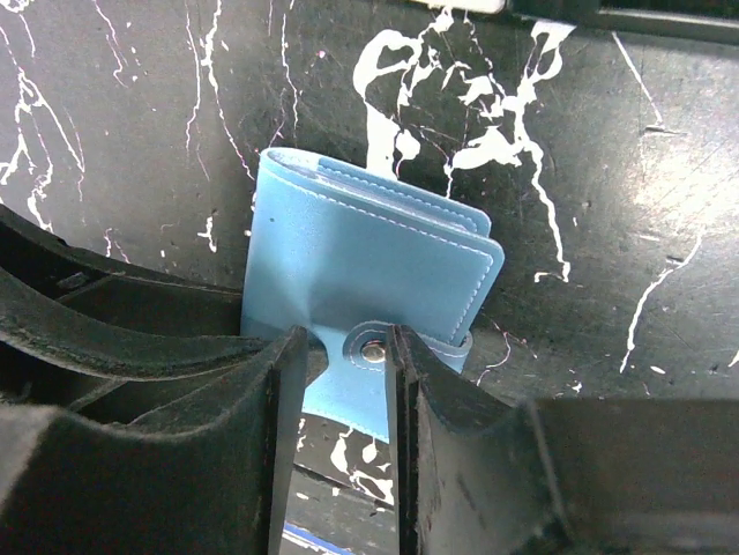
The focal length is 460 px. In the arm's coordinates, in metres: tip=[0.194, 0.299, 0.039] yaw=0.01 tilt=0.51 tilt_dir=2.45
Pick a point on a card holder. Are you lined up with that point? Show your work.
Card holder: at (358, 253)
Where the gripper would land: (350, 327)
Error right in the image ≈ 0.003 m
Error up in the image ≈ 0.028 m
Image right, in the arm's axes = (cos(yaw), sin(yaw)) = (cos(0.01), sin(0.01)) = (1.000, 0.010)
Image up, in the arm's axes = (-sin(yaw), cos(yaw)) = (-0.010, 1.000)
Move = error right × image right + error up × image up = 0.003 × (1.000, 0.010) + 0.028 × (-0.010, 1.000) = (0.003, 0.028) m
New position = tip + move = (0.194, 0.299) + (0.003, 0.028) = (0.197, 0.327) m
Distance to move = √(0.003² + 0.028²) = 0.028 m
Lined up (within 0.02 m)? 0.028 ≥ 0.02, so no
